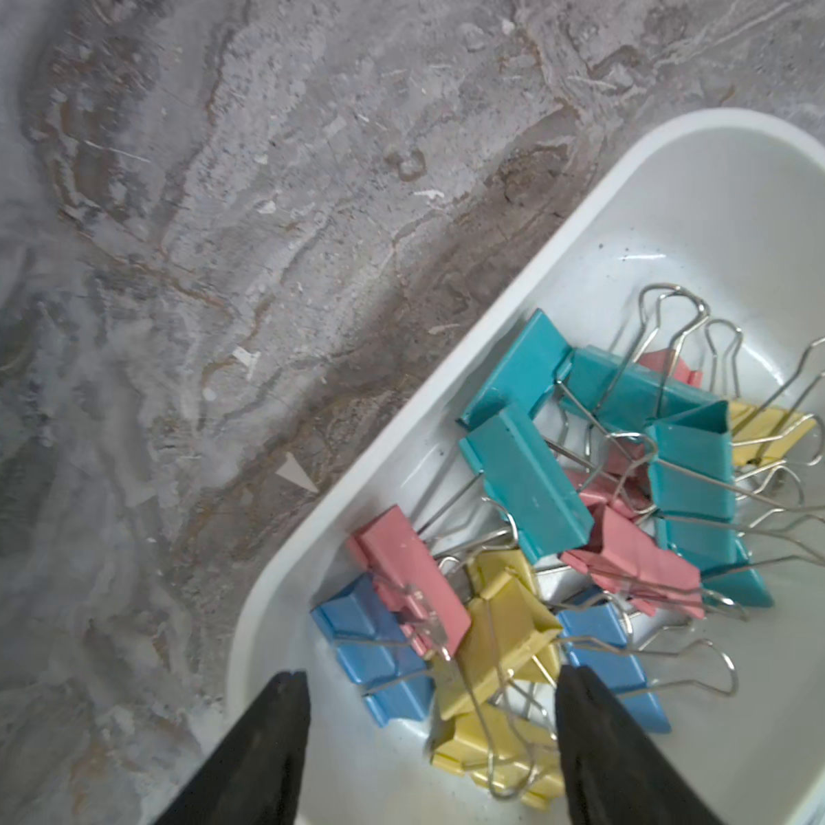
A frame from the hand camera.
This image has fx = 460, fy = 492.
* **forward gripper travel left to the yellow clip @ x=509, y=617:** 6.2 centimetres
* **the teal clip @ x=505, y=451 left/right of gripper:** right
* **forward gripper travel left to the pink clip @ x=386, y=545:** 6.7 centimetres
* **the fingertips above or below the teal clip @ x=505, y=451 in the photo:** below
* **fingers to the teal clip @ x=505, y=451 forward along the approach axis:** 7.9 centimetres
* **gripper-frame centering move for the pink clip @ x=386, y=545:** 1.6 centimetres left and 2.4 centimetres down
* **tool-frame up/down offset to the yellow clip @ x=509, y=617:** 5.1 centimetres down
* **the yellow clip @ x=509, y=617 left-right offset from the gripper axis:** 2.9 centimetres right
